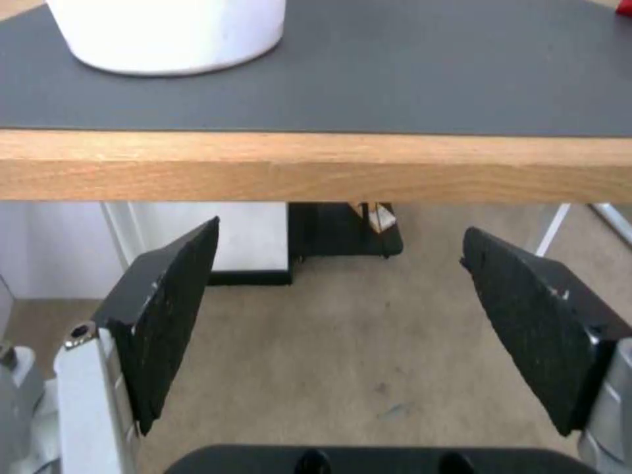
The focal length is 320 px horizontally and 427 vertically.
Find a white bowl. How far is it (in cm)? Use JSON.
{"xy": [168, 32], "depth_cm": 21.7}
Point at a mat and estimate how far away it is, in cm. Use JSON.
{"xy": [368, 72], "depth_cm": 26.0}
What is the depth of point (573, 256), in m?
1.302
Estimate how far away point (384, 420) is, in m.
0.888
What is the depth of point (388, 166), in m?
0.183
